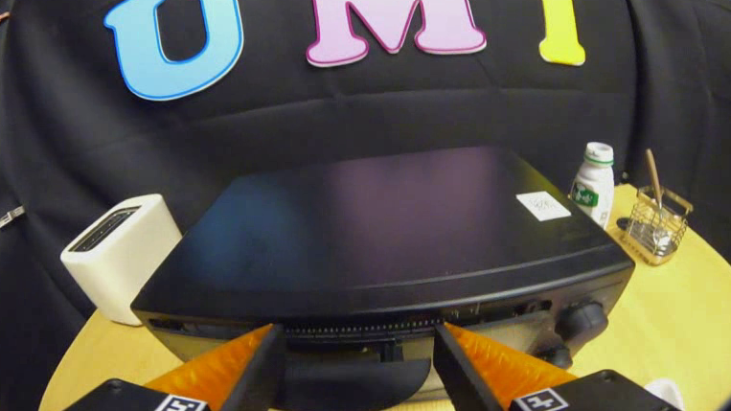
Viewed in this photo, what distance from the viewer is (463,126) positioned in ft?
2.054

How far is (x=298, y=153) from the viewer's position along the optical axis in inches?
23.89

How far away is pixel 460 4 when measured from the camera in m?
0.493

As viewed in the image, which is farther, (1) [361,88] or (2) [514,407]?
(1) [361,88]

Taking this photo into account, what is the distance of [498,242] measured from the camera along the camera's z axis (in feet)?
0.585

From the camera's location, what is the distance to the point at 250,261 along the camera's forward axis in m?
0.191

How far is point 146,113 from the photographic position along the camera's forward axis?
1.669ft

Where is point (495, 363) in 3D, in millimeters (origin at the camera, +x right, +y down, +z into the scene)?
(51, 70, 100)

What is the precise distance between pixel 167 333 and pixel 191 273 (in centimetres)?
5.2

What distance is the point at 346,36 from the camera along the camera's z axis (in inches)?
20.07

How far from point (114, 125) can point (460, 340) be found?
2.456 ft

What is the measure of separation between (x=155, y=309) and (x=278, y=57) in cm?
53.2

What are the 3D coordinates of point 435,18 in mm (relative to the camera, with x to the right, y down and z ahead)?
(140, -425, 508)

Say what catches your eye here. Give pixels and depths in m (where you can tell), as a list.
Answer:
- wire basket (657, 226)
- dark curved door handle (354, 386)
- black toaster oven (383, 231): 0.206 m
- white bottle (593, 183): 0.312 m
- white two-slot toaster (119, 256): 0.329 m

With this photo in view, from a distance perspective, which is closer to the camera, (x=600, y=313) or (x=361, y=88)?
(x=600, y=313)

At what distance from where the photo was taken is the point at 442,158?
1.023 feet

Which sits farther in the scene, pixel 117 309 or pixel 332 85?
pixel 332 85

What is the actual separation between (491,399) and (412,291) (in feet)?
0.268
